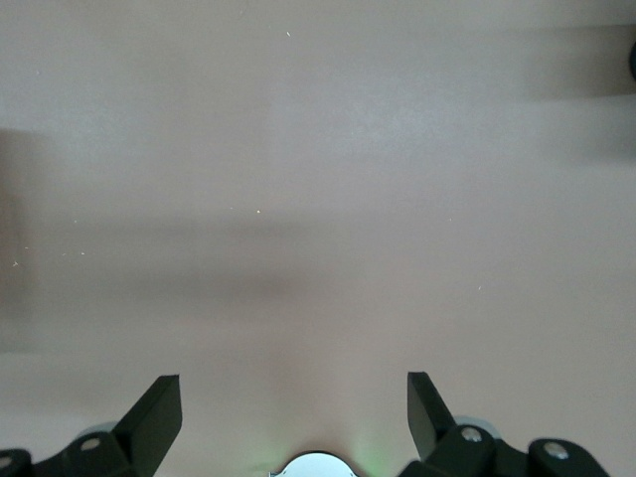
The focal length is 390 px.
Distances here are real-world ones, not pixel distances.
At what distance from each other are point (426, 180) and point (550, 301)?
300 mm

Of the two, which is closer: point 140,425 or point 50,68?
point 140,425

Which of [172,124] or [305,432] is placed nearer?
[172,124]

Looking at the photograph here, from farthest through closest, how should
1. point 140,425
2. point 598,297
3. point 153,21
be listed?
point 598,297, point 153,21, point 140,425

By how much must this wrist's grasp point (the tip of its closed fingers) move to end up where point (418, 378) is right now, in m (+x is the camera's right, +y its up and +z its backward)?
(0.049, 0.006, 0.016)

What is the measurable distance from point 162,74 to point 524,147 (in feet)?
1.895

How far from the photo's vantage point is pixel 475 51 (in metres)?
0.575

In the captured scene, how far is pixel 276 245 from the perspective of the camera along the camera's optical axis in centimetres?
64.4

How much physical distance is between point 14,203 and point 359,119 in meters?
0.592

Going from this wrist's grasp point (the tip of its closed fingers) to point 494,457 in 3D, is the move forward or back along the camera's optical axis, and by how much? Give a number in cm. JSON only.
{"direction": "back", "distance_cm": 6.7}

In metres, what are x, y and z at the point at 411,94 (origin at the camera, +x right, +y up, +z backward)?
(0.141, 0.224, -0.590)

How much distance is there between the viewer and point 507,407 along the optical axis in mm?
691

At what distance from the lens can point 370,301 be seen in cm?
65.9

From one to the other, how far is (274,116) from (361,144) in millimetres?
143

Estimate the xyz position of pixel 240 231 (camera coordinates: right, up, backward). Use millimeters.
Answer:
(-132, 15, -641)

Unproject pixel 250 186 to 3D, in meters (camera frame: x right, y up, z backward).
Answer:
(-0.113, 0.087, -0.626)

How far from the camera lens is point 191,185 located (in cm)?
62.8

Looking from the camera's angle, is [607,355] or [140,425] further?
[607,355]

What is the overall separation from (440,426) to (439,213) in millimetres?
544

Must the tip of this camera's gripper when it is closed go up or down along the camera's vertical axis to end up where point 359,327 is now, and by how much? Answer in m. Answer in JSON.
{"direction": "down", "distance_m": 0.092}

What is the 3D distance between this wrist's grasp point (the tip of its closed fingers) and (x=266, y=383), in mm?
575

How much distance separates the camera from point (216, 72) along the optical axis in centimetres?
59.2

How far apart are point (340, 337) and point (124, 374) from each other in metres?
0.403

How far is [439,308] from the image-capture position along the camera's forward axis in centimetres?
65.7

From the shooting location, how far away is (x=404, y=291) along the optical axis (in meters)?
0.653

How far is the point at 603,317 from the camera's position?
0.652 m

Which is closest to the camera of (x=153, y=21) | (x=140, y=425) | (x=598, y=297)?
(x=140, y=425)
